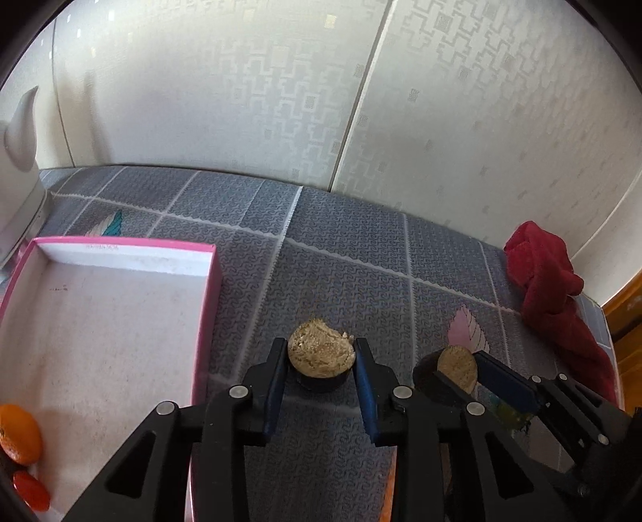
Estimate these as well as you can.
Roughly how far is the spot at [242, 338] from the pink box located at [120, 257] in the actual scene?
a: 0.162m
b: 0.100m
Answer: b
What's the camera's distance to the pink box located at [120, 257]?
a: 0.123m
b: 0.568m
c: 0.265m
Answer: a
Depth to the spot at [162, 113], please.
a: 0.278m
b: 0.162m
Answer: b
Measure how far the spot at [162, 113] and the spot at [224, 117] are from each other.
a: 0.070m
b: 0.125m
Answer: a
